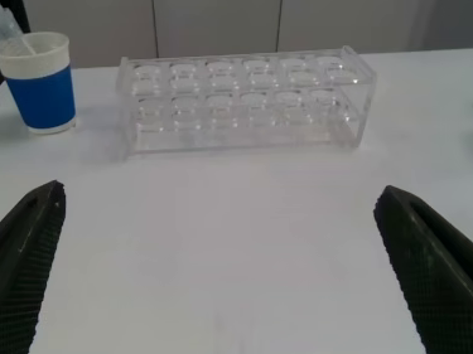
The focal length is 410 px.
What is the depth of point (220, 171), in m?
0.39
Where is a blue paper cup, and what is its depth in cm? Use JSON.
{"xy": [35, 73], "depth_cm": 40.7}
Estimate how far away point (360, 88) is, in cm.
37.9
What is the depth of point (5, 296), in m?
0.08
